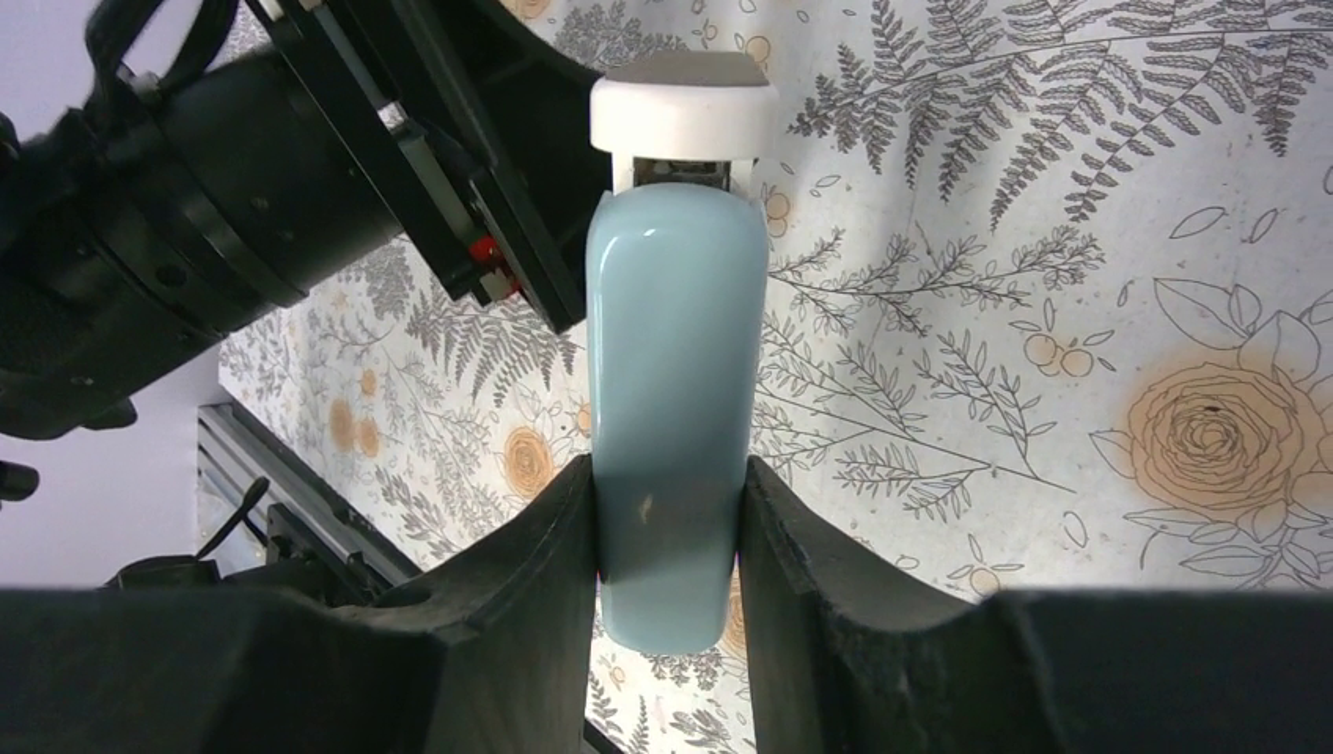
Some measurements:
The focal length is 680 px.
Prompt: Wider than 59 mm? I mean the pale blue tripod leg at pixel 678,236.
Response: no

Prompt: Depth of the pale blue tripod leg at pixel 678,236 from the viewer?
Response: 99 mm

